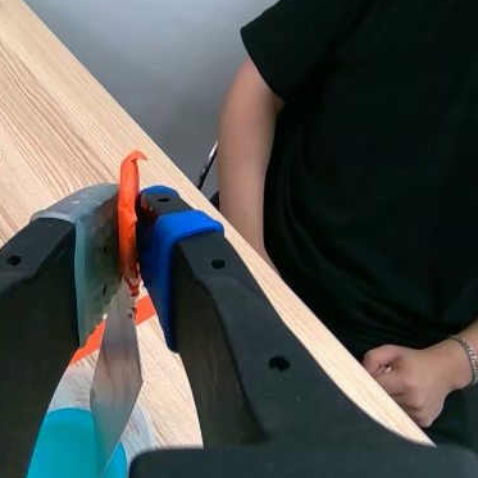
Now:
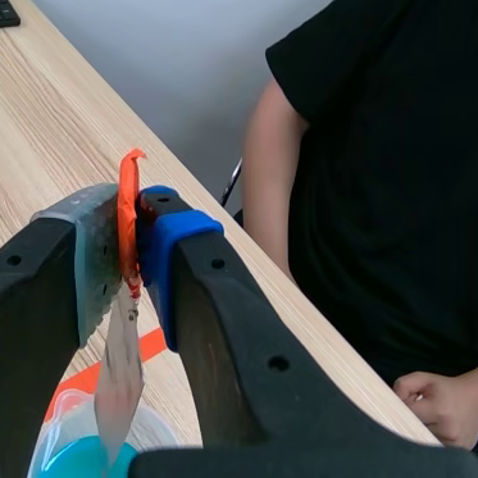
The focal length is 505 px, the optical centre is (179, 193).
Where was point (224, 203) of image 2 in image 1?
[201, 185]
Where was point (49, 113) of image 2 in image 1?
[22, 94]
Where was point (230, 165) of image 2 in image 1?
[206, 148]
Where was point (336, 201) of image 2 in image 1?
[309, 180]
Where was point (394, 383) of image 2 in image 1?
[363, 357]
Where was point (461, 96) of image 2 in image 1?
[429, 76]
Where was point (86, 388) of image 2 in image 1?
hidden
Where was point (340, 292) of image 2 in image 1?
[313, 269]
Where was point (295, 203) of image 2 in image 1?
[270, 182]
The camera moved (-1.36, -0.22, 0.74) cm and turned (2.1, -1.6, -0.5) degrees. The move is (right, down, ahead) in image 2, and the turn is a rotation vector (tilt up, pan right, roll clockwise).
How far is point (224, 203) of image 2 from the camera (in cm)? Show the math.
In image 1: (201, 185)
Lens distortion: small
Without the rotation = (201, 185) rotated by (-2.1, 1.6, 0.5) degrees = (215, 204)
Parallax in x = 215 − 224 = -9 px, too small to triangulate
Depth by eye ≈ 86.9 cm
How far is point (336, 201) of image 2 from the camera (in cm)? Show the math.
In image 1: (309, 180)
Lens distortion: small
Without the rotation = (309, 180) rotated by (-2.1, 1.6, 0.5) degrees = (324, 200)
Parallax in x = 324 − 336 = -12 px
Pixels from centre = 324 − 179 = 145 px
Depth = (focal length × move right − pixels from centre × move ahead) / parallax = (505 × (-1.36) − 145 × 0.74) / (-12) = (-686.8 − 107.3) / (-12) = -794.1 / (-12) = 66.2 cm
